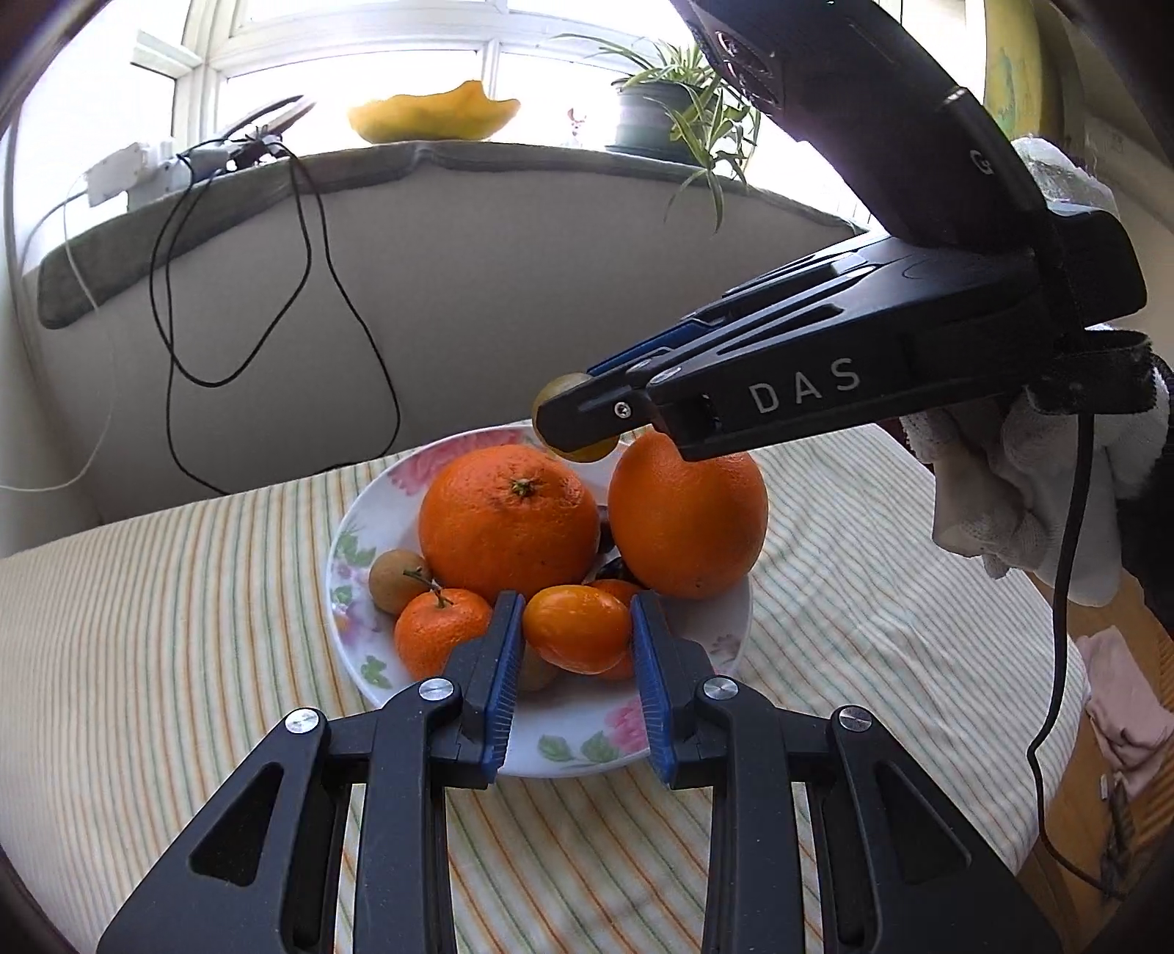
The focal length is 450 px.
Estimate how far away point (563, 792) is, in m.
0.136
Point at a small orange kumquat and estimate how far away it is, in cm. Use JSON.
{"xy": [578, 639], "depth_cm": 10.6}
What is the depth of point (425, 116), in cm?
28.8
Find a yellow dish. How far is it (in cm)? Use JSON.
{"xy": [434, 111], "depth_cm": 28.4}
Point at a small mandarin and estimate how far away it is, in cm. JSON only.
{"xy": [434, 639], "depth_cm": 12.9}
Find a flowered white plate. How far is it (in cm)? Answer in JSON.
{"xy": [588, 749], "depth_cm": 12.5}
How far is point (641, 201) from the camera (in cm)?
41.4
